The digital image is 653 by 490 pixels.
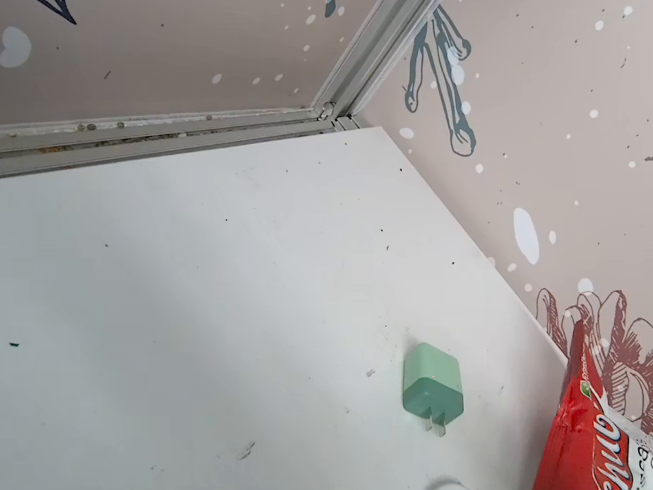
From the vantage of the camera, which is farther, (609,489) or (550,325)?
(550,325)

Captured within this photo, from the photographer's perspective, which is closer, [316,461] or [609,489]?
[316,461]

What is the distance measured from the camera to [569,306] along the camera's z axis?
1.726 ft

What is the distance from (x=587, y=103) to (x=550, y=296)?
21.4 centimetres

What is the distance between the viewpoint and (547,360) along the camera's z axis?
19.16 inches

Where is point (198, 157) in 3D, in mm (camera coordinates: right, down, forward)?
(-89, -59, 387)

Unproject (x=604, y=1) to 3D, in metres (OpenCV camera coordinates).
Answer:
(0.277, -0.230, 0.434)

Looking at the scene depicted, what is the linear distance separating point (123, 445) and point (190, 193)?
0.547ft

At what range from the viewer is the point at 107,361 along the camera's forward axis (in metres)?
0.27

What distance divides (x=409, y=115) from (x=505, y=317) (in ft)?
0.85

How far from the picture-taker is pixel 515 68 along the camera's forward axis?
0.50m

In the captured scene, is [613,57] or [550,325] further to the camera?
[550,325]

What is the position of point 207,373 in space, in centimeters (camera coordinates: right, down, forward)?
(-6.2, 6.7, 28.7)

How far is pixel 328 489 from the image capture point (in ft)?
0.91

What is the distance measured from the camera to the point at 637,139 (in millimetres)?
444

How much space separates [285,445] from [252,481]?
2.7cm

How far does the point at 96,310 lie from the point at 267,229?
13.2 cm

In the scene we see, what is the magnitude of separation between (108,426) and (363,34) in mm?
456

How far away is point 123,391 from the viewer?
26.1 cm

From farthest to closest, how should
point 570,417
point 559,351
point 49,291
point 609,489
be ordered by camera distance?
point 559,351 > point 570,417 > point 609,489 > point 49,291

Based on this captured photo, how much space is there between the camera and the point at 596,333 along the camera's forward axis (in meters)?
0.51

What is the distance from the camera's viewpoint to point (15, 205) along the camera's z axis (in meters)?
0.29

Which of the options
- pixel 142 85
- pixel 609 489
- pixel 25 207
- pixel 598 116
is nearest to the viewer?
pixel 25 207
